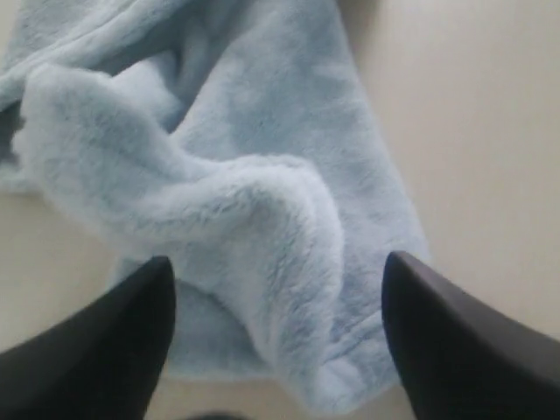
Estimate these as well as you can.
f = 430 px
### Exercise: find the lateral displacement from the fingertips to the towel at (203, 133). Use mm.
left: 36

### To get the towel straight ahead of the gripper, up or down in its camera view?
up

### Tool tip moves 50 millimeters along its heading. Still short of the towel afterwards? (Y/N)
Y.

